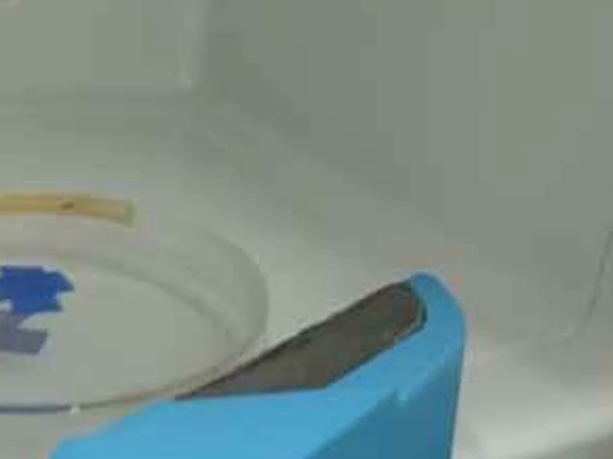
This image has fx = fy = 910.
3D distance between point <304, 108> and point <371, 102>:
1.6 inches.
distance camera to point <576, 394>:
8.7 inches.
point <487, 165> z distance from camera:
10.7 inches.
point <26, 146> distance to camera:
13.0 inches.
depth order point <304, 108> vs point <544, 398> - farther:
Point <304, 108>.
point <327, 76> z distance from camera:
13.2 inches.
point <371, 102> distance from lens:
12.4 inches.
point <544, 398> ↔ point <26, 146> distance:
8.0 inches.
